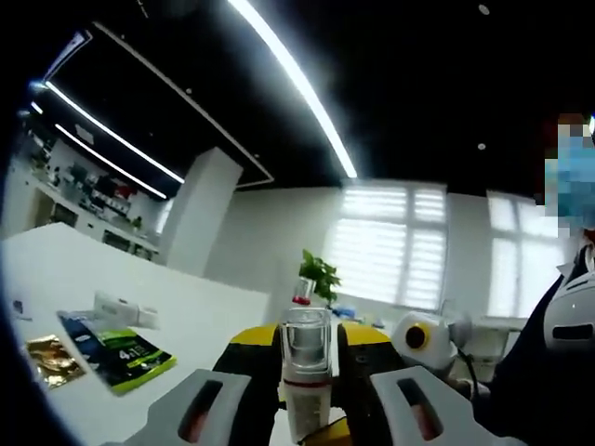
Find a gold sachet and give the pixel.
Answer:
(51, 358)

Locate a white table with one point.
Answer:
[66, 269]

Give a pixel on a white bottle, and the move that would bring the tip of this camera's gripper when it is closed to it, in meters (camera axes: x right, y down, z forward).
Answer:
(306,401), offset (0.002, 0.051, -0.037)

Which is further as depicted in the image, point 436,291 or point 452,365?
point 436,291

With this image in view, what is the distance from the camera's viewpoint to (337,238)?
9.138 feet

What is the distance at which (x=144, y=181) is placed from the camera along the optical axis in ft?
12.864

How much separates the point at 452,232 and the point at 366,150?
5.367 feet

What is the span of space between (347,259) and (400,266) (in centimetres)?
72.3

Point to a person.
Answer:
(558, 357)

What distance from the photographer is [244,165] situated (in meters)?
3.316

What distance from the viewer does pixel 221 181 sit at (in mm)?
2869

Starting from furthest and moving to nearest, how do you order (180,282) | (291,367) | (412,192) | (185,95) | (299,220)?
(299,220)
(412,192)
(185,95)
(180,282)
(291,367)

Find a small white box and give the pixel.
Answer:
[125,307]

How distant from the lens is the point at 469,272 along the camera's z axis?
1.803 meters

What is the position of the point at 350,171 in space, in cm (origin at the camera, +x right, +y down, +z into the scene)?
(59.0, -86.6, 255.1)

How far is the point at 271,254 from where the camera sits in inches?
123.10

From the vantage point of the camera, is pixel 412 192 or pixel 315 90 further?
pixel 412 192

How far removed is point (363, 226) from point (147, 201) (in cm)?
537.5

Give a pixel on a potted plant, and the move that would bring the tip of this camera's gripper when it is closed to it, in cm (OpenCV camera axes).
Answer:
[319,274], offset (7.5, 18.0, 100.1)

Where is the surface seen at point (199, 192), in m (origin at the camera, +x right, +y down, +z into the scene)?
(-1.587, -0.622, 2.557)

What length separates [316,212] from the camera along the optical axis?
3.076m

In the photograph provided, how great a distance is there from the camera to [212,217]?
2.793m

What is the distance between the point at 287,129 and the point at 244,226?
1973 millimetres
